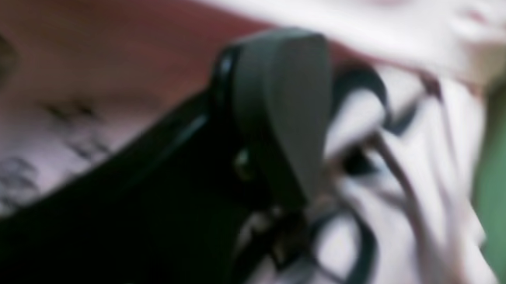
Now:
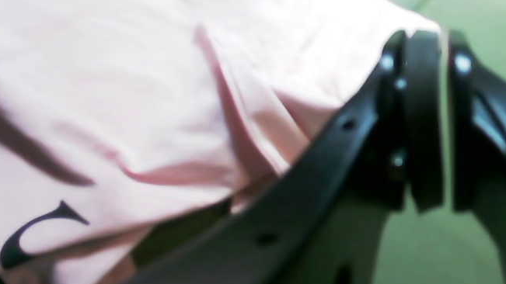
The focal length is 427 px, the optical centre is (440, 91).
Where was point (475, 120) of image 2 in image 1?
on the gripper
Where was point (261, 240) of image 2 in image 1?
on the gripper
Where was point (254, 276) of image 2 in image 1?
on the gripper
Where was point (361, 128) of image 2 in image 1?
on the gripper
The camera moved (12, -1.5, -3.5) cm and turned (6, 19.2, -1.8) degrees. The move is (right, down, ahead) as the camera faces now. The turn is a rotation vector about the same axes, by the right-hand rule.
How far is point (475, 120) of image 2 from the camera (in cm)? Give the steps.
In image 1: it moves with the camera, so can't triangulate
Depth ≈ 9.0 cm
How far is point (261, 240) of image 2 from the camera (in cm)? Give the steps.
In image 1: it moves with the camera, so can't triangulate
Depth ≈ 6.0 cm
